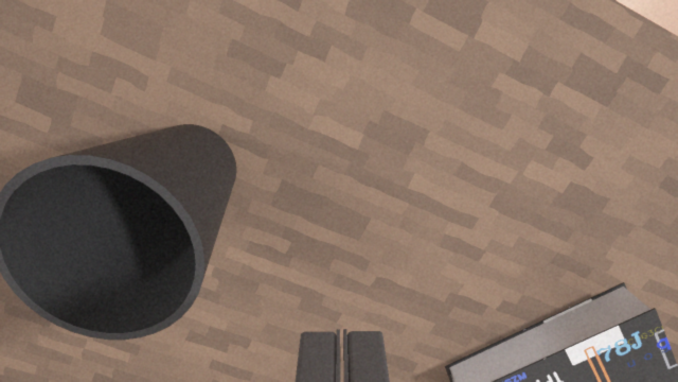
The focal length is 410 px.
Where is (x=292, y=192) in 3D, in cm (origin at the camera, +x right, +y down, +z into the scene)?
(-2.7, 0.1, 23.6)

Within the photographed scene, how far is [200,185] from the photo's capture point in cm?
15.4

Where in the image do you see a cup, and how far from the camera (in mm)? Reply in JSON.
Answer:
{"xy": [117, 230], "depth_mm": 187}

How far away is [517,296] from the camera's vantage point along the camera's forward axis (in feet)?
0.867

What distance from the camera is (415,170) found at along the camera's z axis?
0.763 feet

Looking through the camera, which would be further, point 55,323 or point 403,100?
point 403,100

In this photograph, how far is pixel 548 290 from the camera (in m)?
0.263

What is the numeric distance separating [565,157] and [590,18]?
7.3 cm

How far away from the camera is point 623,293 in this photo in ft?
0.847

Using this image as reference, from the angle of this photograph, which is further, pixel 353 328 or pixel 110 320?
pixel 353 328

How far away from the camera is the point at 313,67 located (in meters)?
0.212

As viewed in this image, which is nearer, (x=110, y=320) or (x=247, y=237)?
(x=110, y=320)

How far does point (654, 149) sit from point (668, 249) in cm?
7.0

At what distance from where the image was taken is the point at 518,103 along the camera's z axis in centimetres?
22.1

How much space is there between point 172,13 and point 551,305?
0.928 ft

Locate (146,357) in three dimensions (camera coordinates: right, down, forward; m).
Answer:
(-0.129, 0.112, 0.274)

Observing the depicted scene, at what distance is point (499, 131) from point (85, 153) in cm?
19.6

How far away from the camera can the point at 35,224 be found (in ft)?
0.480
